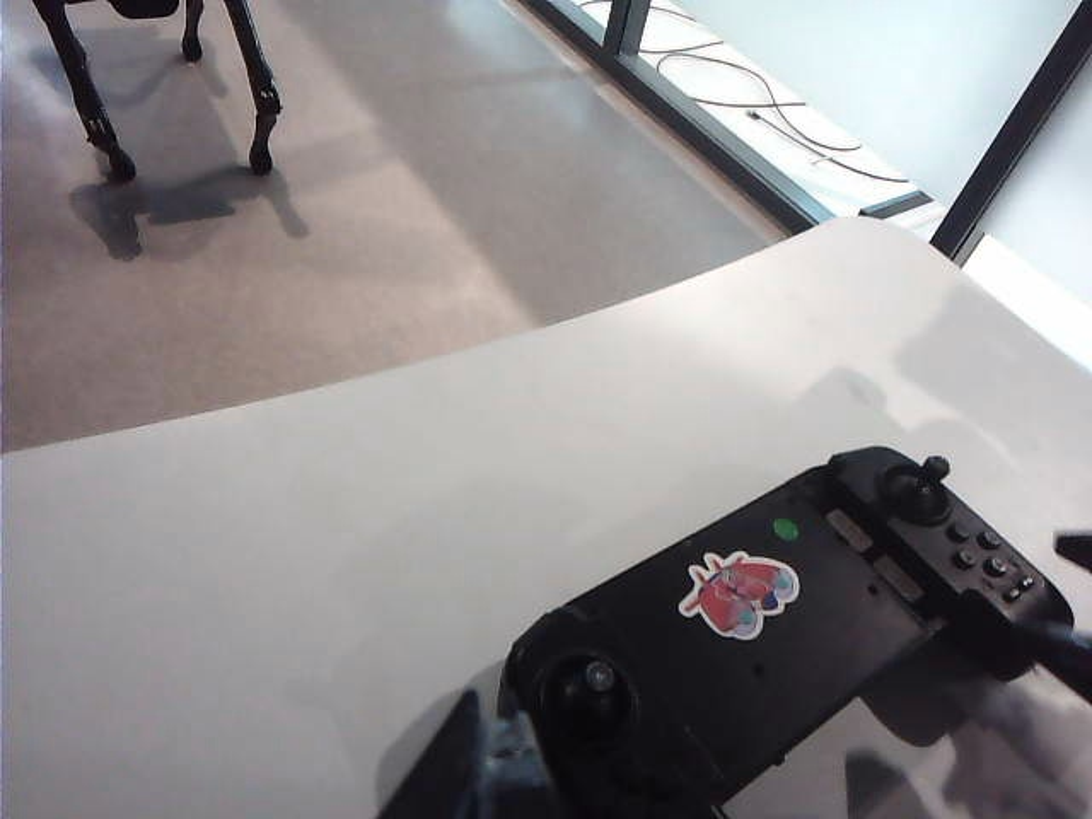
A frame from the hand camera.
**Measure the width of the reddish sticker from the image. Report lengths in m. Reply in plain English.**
0.036 m or so.

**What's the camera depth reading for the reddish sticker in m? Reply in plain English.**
Depth: 0.297 m.

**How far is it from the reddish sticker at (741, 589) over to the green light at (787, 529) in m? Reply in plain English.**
My estimate is 0.039 m.

